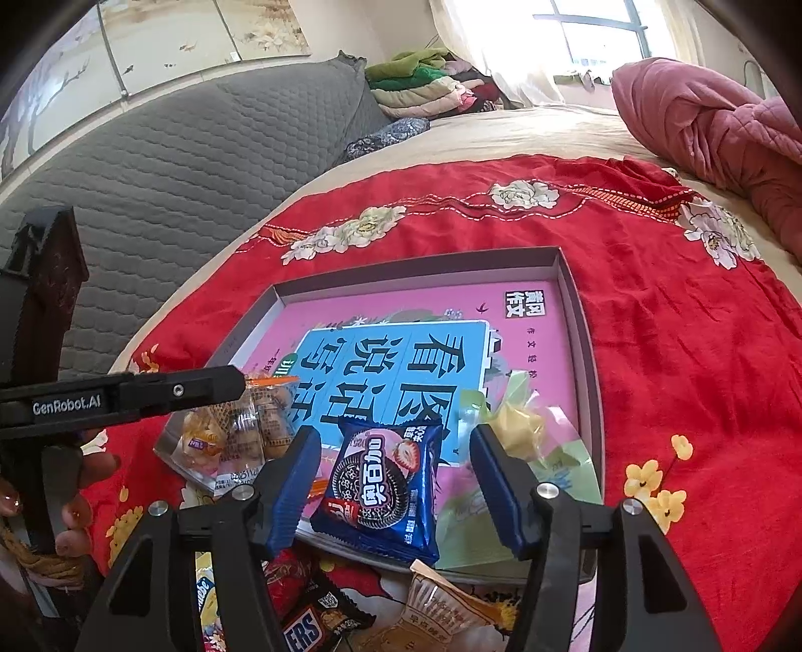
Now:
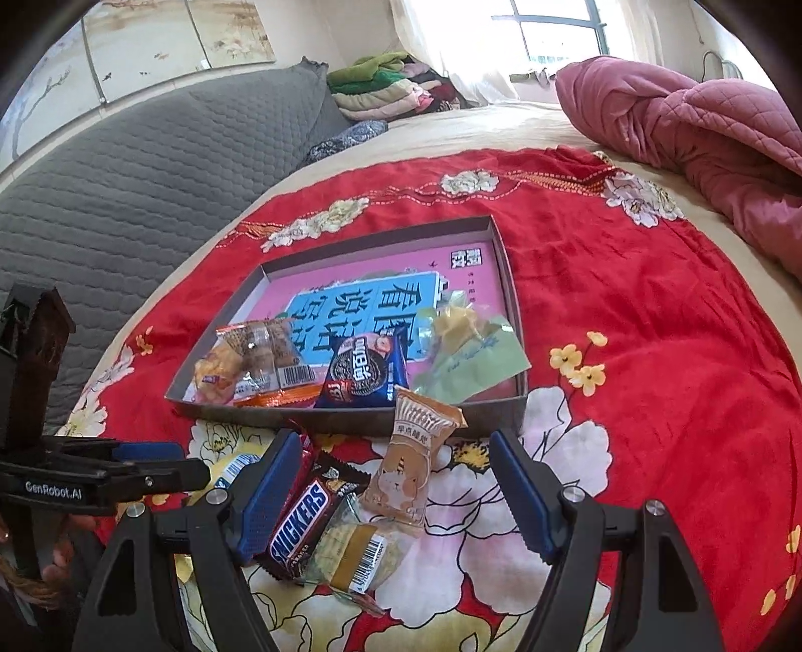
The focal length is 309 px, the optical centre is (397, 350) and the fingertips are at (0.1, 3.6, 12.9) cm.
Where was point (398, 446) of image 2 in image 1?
[409, 631]
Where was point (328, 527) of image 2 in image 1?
out of view
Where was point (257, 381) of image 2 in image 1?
[240, 476]
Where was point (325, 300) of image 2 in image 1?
[343, 346]
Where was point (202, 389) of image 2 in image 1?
[190, 454]
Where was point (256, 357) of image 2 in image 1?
[239, 445]
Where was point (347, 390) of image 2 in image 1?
[352, 517]
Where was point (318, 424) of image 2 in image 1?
[314, 546]
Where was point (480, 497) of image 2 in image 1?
out of view
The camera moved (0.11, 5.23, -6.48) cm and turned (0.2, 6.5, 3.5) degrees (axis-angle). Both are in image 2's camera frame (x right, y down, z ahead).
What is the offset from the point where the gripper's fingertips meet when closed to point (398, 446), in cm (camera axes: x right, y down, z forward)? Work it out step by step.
Match in image 1: (409, 631)
Lens distortion: too large to triangulate
Estimated depth ≈ 13.7 cm
Right of the camera ≈ 0.0 cm
Down from the camera ≈ 4.4 cm
Offset = (right, down, depth) - fingertips = (0.0, 4.4, 13.7) - (0.1, 3.6, 12.9) = (-0.1, 0.8, 0.8) cm
Between the fingers? maybe
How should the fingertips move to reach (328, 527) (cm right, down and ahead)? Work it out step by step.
Match in image 1: out of view, so can't triangulate
Estimated depth ≈ 14.4 cm
Right of the camera ≈ -3.8 cm
Down from the camera ≈ 9.6 cm
Offset = (right, down, depth) - fingertips = (-3.8, 9.6, 14.4) - (0.1, 3.6, 12.9) = (-3.9, 6.0, 1.5) cm
Between the fingers? no
